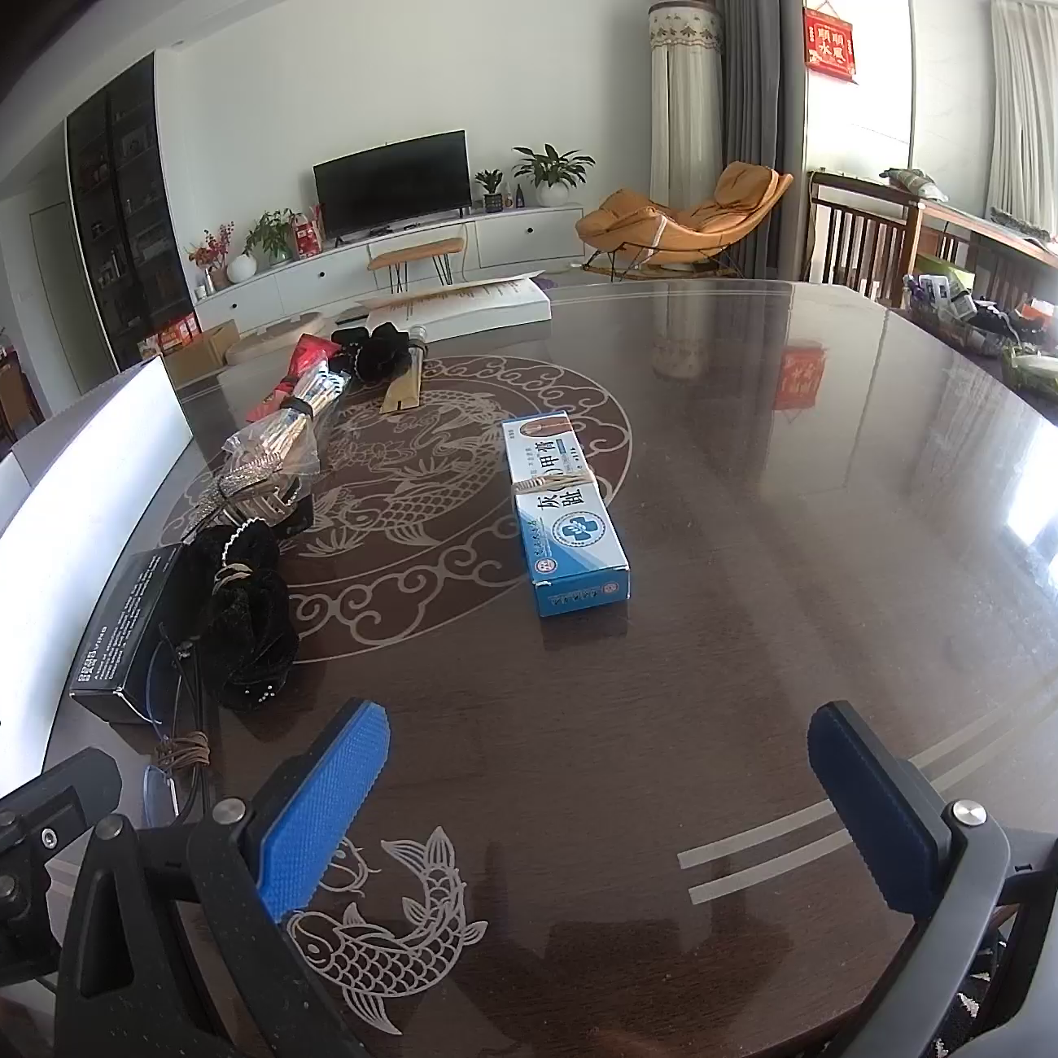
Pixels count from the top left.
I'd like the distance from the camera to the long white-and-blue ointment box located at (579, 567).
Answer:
roughly 207 millimetres
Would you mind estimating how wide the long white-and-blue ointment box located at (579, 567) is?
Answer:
roughly 40 millimetres
